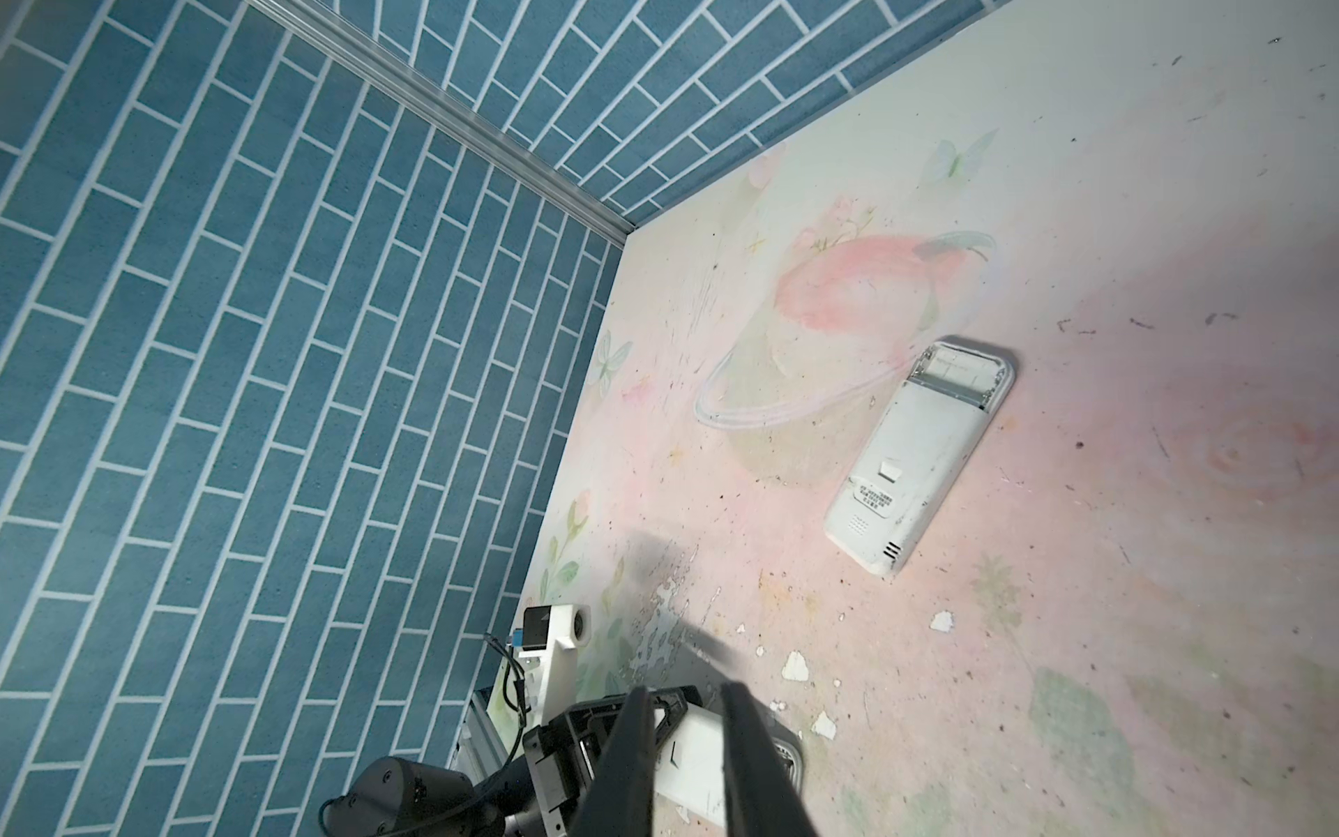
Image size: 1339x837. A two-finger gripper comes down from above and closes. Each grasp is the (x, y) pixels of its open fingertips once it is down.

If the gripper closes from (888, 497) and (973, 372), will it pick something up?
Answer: No

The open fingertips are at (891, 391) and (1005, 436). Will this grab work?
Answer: Yes

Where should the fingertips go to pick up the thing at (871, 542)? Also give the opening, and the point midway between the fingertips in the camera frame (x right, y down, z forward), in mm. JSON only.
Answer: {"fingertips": [[859, 444], [979, 488]], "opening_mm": 79, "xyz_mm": [142, 14, 290]}

